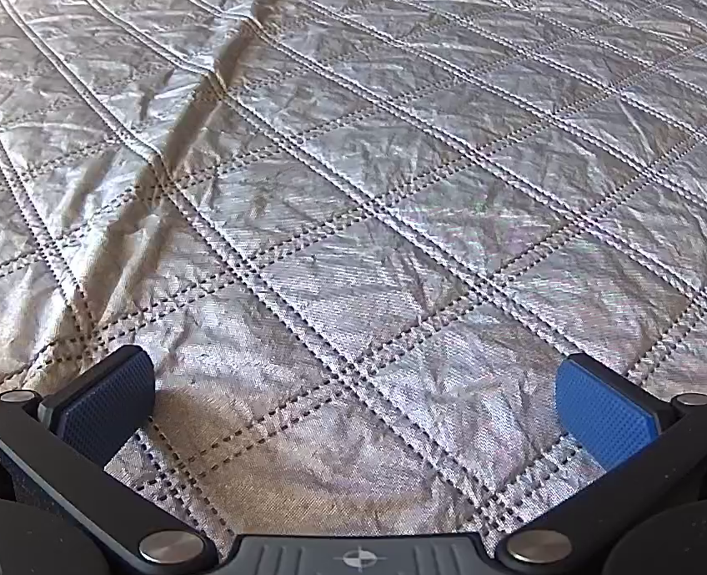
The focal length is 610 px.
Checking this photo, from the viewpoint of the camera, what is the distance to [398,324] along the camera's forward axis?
16.4 cm

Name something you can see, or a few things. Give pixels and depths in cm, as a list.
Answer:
- silver quilted bedspread [361,159]: 21.7 cm

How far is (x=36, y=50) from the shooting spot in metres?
0.29

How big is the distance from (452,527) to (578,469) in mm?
33

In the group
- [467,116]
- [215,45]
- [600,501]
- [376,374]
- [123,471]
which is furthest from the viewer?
[215,45]

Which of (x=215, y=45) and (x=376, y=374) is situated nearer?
(x=376, y=374)

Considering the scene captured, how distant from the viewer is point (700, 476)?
7.3 cm

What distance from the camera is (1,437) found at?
0.07 meters

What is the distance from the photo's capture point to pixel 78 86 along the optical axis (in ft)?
0.85

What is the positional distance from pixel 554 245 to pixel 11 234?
0.580 feet

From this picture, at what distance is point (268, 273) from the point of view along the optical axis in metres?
0.18

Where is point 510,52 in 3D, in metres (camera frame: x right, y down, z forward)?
(0.078, -0.115, 0.286)

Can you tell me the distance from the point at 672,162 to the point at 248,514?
0.660 feet

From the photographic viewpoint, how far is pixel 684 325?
6.42 inches

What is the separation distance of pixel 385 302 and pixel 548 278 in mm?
49

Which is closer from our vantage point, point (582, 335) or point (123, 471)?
point (123, 471)

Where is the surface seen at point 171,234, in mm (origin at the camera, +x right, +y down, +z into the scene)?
(-57, -16, 187)

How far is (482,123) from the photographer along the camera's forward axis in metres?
0.24
